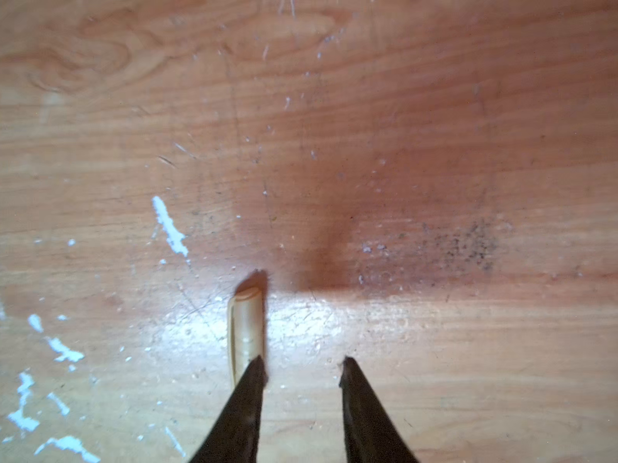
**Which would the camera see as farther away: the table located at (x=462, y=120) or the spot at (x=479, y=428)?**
spot at (x=479, y=428)

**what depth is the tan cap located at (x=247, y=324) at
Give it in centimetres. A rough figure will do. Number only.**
12

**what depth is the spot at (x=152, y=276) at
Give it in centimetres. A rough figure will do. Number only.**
13

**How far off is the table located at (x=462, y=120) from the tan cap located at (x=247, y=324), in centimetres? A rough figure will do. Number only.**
12

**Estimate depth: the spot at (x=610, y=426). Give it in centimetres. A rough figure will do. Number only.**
14

